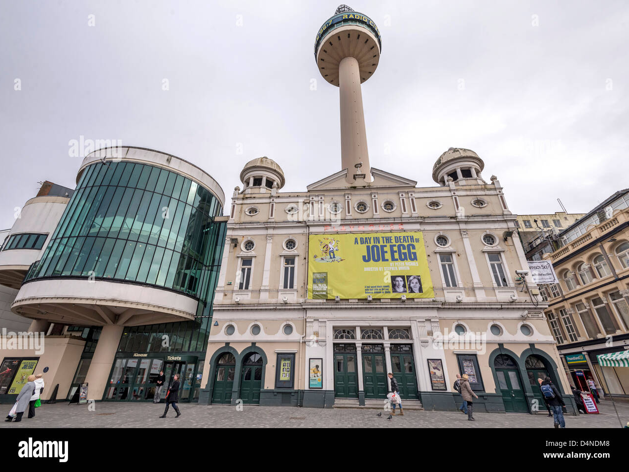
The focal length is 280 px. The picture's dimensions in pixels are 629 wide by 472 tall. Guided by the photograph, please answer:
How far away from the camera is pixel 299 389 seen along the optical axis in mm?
18047

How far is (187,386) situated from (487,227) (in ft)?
87.0

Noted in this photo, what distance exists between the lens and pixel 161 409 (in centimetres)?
1724

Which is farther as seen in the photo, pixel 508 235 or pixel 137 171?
pixel 137 171

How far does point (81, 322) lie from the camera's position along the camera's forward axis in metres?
24.9

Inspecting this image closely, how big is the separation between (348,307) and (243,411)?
8.95 meters

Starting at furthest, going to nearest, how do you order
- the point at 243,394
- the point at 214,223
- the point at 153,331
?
the point at 214,223, the point at 153,331, the point at 243,394

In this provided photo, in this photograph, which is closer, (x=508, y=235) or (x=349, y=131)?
(x=508, y=235)

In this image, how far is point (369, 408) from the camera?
1673 cm

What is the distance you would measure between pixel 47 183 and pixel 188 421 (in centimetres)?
3895

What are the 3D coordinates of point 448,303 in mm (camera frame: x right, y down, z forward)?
(9226, 4600, 19047)

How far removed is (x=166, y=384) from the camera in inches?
871

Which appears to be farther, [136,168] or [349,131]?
[349,131]

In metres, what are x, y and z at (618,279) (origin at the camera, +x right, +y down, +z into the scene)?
(25.02, 3.56, 22.82)

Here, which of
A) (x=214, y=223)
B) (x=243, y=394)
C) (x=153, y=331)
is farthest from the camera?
(x=214, y=223)

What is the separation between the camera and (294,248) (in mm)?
22326

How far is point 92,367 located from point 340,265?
22.1 meters

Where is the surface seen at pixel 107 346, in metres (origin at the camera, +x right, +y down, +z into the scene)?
(-17.45, 9.31, 23.36)

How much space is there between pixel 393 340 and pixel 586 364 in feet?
72.6

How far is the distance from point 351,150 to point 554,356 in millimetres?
24959

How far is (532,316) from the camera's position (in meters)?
18.4

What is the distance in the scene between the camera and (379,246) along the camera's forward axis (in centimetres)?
2140

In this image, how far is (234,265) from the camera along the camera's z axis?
22162 mm
